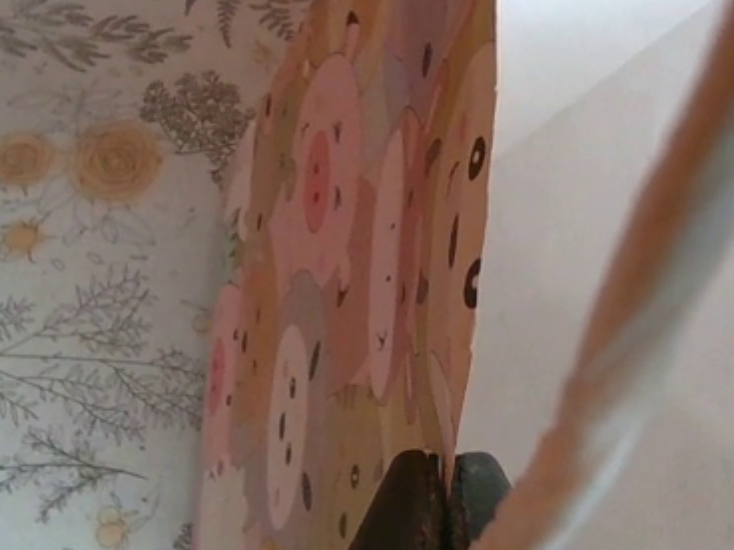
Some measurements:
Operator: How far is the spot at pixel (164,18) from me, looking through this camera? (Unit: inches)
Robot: ~15.5 in
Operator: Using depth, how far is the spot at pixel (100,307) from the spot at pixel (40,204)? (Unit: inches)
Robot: ~2.2 in
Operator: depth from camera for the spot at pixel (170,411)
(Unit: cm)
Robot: ~35.1 cm
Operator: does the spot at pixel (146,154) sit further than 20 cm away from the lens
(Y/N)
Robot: Y
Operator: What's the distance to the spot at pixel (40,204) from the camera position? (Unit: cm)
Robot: ~36.3 cm
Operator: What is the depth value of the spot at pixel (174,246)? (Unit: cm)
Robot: ~36.9 cm
